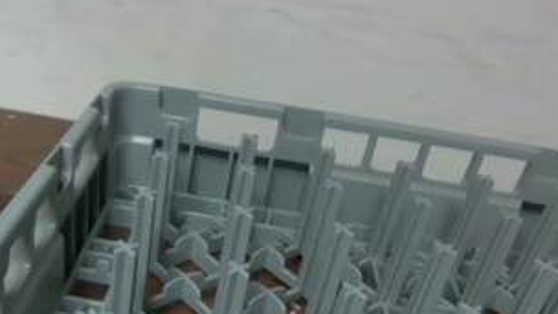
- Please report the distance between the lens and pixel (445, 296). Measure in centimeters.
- Estimated at 43.2 cm.
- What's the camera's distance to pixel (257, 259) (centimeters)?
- I'd estimate 41.9 cm.
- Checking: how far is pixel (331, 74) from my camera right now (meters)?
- The camera is 0.584 m from pixel (331, 74).
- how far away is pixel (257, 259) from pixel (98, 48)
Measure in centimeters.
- The distance is about 28.8 cm.
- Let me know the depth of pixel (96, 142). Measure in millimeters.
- Roughly 397 mm from the viewpoint.
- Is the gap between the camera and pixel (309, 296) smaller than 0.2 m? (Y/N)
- N.
